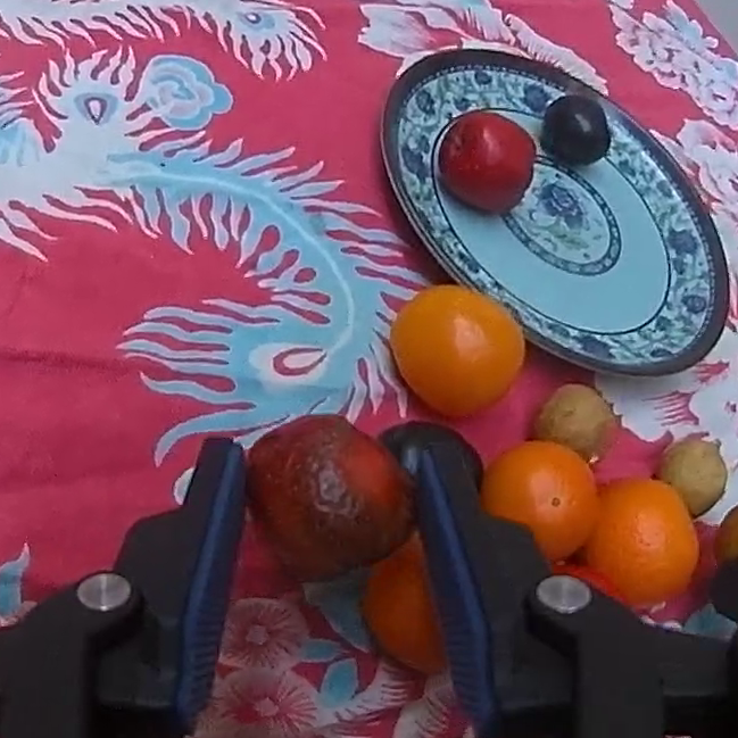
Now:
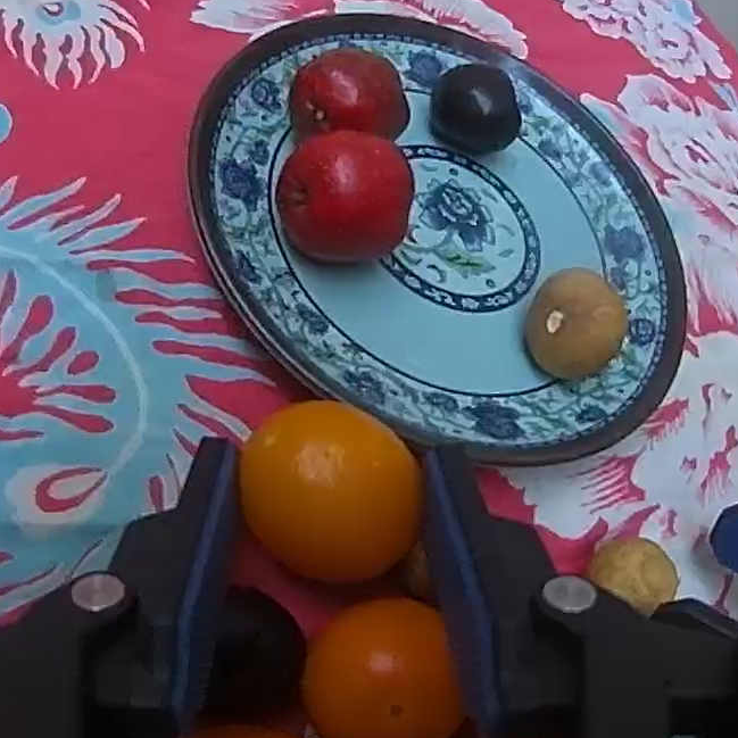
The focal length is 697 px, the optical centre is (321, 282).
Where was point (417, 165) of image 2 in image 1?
[533, 167]
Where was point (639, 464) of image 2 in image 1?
[694, 399]
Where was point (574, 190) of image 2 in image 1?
[646, 199]
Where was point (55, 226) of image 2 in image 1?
[276, 178]
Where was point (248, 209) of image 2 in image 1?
[420, 182]
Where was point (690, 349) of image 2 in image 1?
[731, 327]
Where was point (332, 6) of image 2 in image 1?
[461, 43]
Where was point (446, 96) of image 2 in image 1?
[555, 118]
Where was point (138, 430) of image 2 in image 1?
[348, 325]
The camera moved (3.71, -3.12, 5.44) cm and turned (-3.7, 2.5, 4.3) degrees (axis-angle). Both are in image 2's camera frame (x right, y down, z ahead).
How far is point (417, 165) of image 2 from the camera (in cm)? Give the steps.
In image 1: (533, 167)
Lens distortion: too large to triangulate
Depth by eye ≈ 19.8 cm
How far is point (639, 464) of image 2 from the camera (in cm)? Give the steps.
In image 1: (694, 399)
Lens distortion: too large to triangulate
Depth by eye ≈ 16.8 cm
